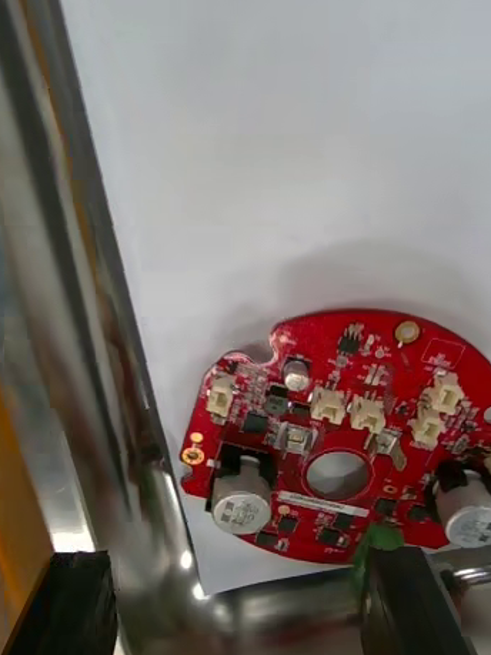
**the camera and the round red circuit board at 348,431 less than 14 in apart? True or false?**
true

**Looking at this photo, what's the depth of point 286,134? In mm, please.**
It's about 141 mm away.

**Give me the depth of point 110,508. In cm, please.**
That's 14.9 cm.

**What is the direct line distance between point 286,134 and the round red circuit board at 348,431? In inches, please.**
About 3.2 in, straight-line.

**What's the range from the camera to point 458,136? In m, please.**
Looks like 0.144 m.

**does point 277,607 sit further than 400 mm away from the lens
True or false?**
false

